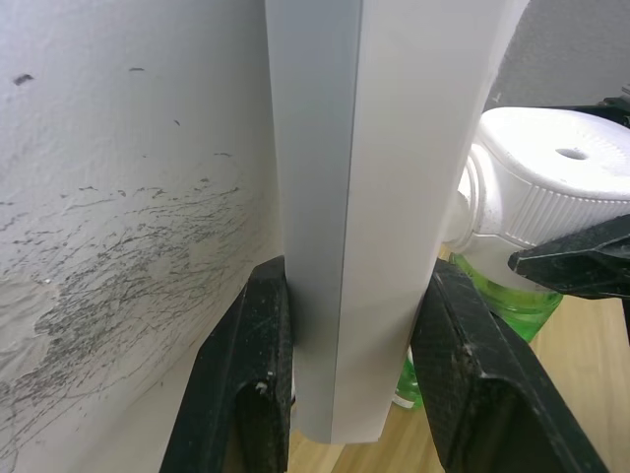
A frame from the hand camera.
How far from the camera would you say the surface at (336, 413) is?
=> 10 cm.
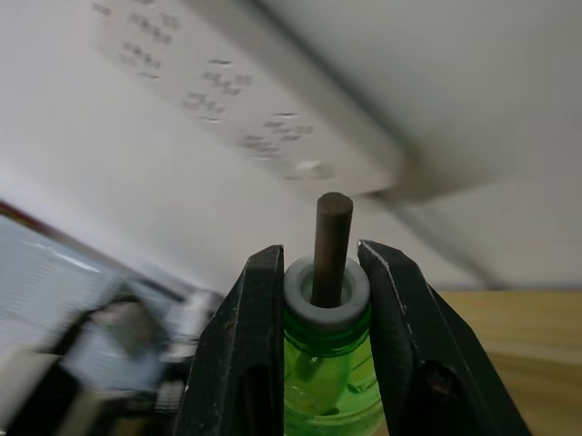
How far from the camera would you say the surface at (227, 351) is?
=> 6 cm.
